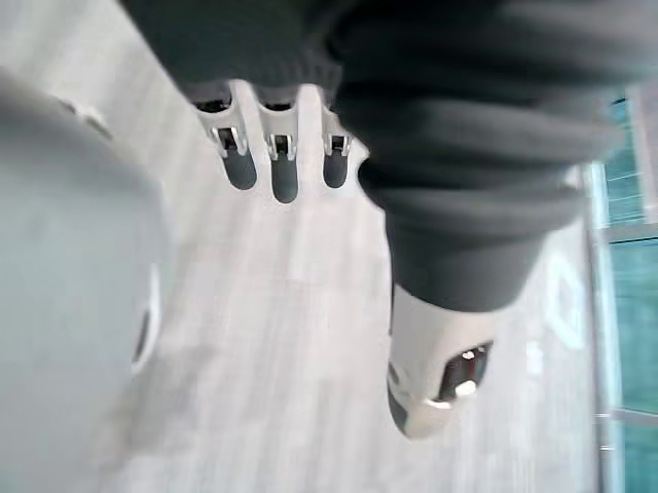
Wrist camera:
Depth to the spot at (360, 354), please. 800 mm
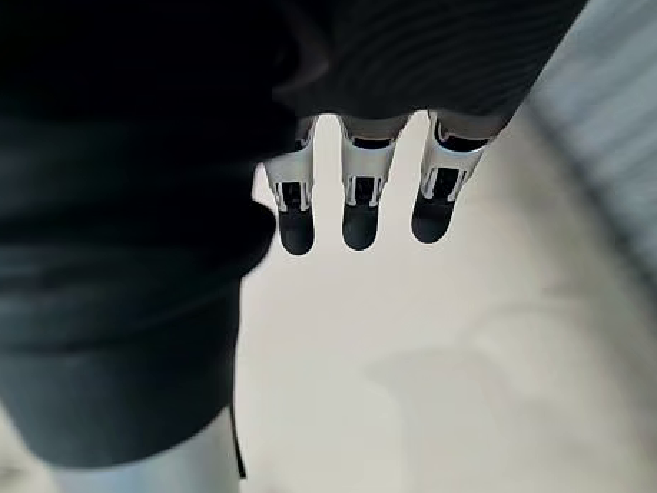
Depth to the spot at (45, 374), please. 50 mm
